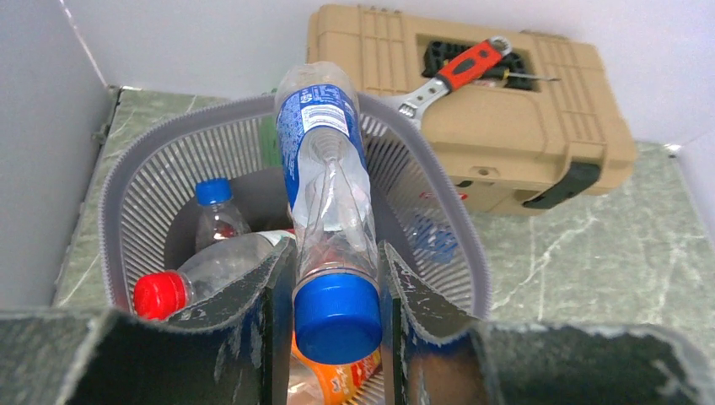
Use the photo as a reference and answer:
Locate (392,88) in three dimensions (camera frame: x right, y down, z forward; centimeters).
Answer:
(4.3, -13.9, 43.5)

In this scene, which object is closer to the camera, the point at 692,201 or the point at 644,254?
the point at 644,254

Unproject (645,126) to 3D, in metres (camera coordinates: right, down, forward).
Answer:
(0.605, -0.165, 0.752)

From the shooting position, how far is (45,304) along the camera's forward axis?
46.8 centimetres

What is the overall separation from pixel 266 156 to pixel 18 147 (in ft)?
1.032

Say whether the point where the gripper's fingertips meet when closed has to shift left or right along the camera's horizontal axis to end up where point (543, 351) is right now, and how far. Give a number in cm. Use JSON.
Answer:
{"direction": "right", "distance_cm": 2.3}

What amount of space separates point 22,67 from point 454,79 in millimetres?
514

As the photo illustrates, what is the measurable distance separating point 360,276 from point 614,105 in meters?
0.539

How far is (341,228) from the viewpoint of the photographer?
0.146 meters

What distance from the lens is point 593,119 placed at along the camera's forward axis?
18.73 inches

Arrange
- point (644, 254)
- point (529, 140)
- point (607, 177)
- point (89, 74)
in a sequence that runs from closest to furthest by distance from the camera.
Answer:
point (529, 140)
point (607, 177)
point (89, 74)
point (644, 254)

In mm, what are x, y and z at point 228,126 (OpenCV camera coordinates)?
(-107, -65, 304)

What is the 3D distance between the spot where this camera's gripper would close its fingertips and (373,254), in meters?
0.015

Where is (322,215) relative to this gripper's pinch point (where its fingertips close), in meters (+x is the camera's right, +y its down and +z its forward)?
(-0.008, -0.013, 0.001)

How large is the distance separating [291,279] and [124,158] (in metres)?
0.206

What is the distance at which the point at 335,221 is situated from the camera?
5.81 inches

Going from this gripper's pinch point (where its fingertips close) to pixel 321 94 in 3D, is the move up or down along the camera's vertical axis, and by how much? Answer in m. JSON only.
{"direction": "up", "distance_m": 0.079}

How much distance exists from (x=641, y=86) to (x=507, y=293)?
452 mm

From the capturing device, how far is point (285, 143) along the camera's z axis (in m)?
0.193

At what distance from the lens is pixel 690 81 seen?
2.095 ft

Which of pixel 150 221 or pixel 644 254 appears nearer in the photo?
pixel 150 221

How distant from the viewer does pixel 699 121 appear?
2.419ft

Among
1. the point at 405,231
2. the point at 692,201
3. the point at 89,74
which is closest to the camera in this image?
the point at 405,231

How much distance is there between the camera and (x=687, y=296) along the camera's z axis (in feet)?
2.127

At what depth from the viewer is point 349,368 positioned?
9.95 inches

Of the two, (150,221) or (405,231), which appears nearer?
(150,221)

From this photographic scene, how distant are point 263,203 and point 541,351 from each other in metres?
0.400
